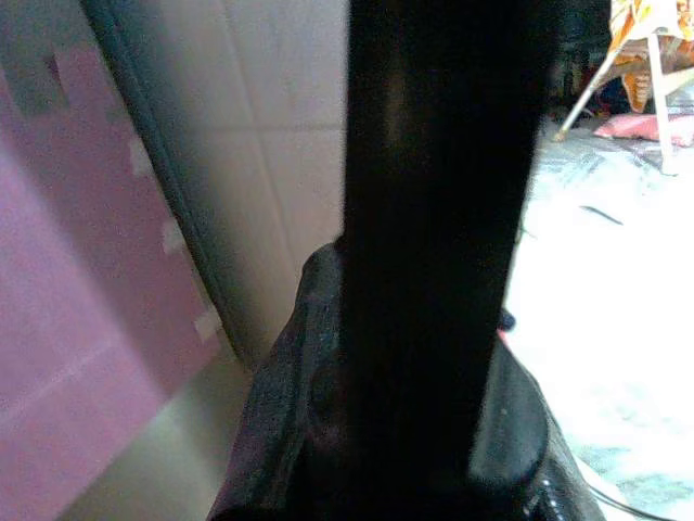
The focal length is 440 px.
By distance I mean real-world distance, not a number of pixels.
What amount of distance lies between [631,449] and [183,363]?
86.6 centimetres

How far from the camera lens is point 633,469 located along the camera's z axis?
2.791 feet

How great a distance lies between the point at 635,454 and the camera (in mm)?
870

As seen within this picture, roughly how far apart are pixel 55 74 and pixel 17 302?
0.229 metres

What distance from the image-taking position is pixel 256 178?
605 mm

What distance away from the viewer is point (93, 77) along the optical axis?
0.480m

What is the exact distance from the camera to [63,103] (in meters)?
0.452

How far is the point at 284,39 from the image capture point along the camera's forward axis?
475 mm

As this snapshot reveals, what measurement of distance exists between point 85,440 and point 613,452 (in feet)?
3.029

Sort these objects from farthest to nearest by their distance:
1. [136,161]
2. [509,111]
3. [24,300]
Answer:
1. [136,161]
2. [24,300]
3. [509,111]

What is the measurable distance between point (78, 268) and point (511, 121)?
0.520 metres

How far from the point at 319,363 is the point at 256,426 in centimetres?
1.2

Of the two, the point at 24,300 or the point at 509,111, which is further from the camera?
the point at 24,300

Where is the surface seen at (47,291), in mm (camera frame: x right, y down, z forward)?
(-304, 31, 445)

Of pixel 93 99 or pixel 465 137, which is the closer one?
pixel 465 137

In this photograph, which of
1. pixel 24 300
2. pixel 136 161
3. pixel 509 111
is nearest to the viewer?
pixel 509 111

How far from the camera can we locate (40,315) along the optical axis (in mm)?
440

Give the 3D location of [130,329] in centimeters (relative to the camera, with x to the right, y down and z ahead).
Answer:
(-26.3, 8.3, 53.1)

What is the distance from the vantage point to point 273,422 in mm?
60

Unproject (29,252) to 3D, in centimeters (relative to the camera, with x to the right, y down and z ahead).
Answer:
(-31.0, -0.7, 42.9)

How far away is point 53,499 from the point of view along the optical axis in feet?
1.502

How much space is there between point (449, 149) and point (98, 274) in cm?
52.6

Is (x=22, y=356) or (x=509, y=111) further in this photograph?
(x=22, y=356)
